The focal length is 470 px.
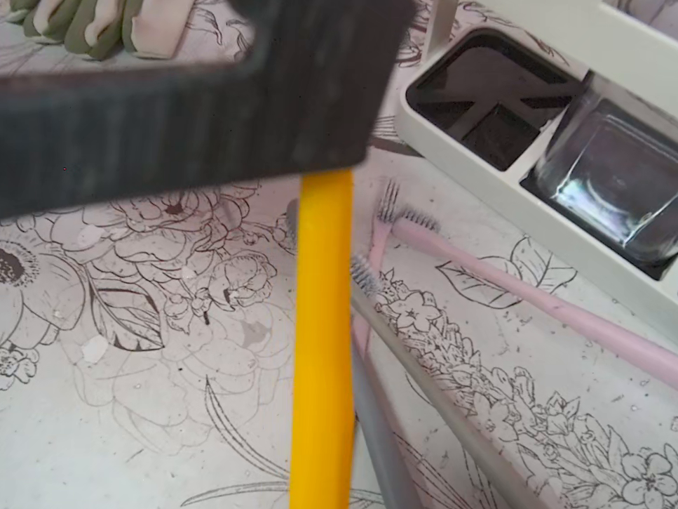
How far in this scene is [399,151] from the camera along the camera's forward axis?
0.866ft

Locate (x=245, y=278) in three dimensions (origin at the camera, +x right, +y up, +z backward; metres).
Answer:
(-0.045, -0.011, -0.222)

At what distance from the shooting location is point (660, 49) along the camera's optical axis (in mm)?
156

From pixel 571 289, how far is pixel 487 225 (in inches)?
1.87

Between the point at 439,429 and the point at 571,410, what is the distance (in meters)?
0.055

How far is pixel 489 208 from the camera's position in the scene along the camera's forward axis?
24.7 cm

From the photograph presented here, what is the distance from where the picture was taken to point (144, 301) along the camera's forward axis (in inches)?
8.44

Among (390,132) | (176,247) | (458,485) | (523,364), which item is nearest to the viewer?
(458,485)

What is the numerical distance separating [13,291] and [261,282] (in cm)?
11.8

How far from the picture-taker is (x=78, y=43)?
0.279 metres

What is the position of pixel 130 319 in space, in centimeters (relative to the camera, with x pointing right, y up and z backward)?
(-9.6, -2.8, -21.0)

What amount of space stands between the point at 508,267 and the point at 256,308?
0.120 metres

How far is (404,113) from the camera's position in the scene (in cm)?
25.4

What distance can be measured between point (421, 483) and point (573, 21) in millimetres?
161

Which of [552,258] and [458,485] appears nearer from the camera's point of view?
[458,485]

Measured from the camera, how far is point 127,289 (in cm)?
21.7

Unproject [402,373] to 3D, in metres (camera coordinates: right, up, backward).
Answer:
(0.027, -0.049, -0.203)

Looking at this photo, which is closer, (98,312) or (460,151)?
(98,312)

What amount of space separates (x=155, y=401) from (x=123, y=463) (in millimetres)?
26

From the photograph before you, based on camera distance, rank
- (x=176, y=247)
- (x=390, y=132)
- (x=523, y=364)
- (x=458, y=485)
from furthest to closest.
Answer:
(x=390, y=132) → (x=176, y=247) → (x=523, y=364) → (x=458, y=485)

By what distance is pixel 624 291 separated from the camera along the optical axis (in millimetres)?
220

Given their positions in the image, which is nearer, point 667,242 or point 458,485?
point 458,485

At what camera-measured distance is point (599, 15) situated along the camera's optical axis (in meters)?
0.163
